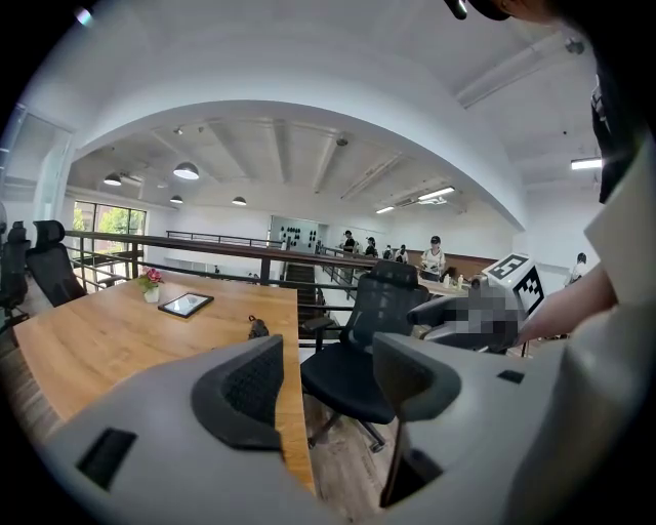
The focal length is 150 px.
Estimate the camera's range to point (357, 210).
The z-distance from the camera to point (357, 210) is 5.80 meters.

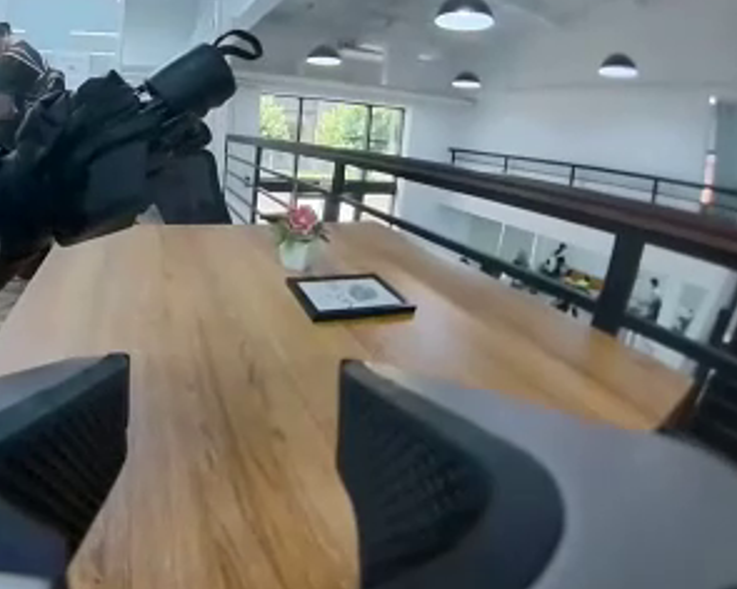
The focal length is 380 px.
Estimate the camera's range to point (488, 278).
The z-distance from the camera to point (488, 278) is 0.96 meters.

